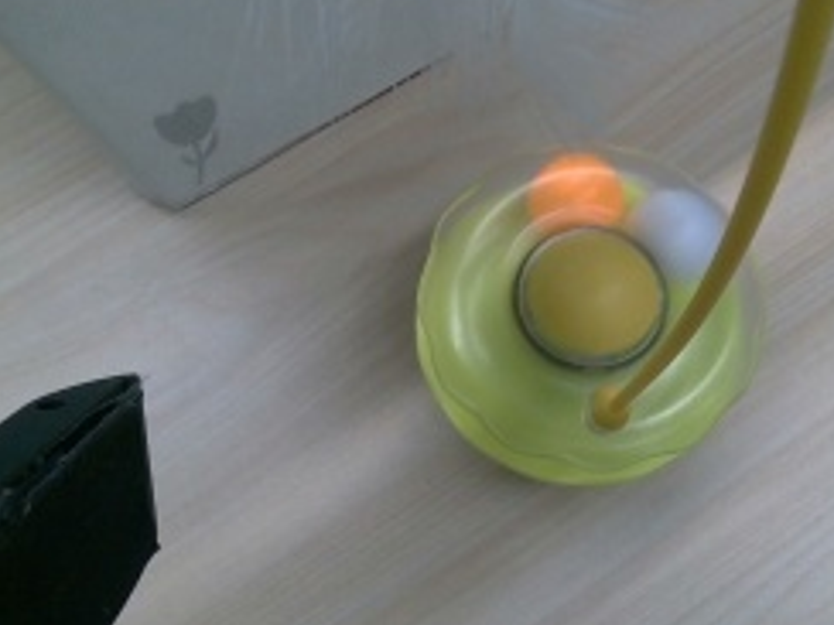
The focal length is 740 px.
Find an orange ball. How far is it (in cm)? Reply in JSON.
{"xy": [579, 186], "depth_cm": 18.5}
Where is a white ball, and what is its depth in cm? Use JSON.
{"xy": [678, 216], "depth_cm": 18.3}
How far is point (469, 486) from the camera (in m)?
0.226
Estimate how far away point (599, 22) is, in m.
0.261
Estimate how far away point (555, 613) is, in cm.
21.7
